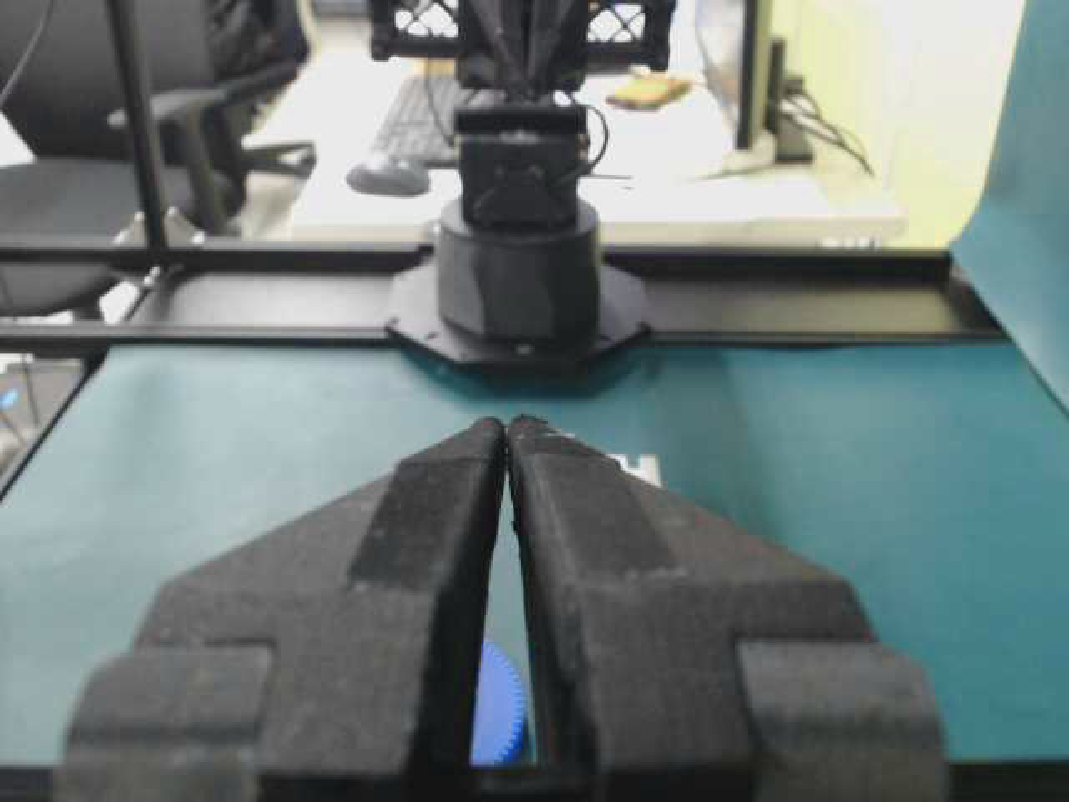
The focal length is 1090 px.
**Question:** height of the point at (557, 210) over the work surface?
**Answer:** Its height is 12.4 cm.

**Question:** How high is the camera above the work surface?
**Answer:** The camera is at 36.1 cm.

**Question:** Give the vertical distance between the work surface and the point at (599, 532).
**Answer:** Its height is 30.7 cm.

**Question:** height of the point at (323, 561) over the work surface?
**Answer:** Its height is 30.8 cm.

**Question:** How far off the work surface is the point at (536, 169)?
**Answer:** It's 15.5 cm up.

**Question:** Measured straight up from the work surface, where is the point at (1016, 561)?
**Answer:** Its height is 0.0 cm.

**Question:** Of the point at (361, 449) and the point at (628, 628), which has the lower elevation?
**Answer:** The point at (361, 449) is lower.

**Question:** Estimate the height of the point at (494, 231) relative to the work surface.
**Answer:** Its height is 10.7 cm.

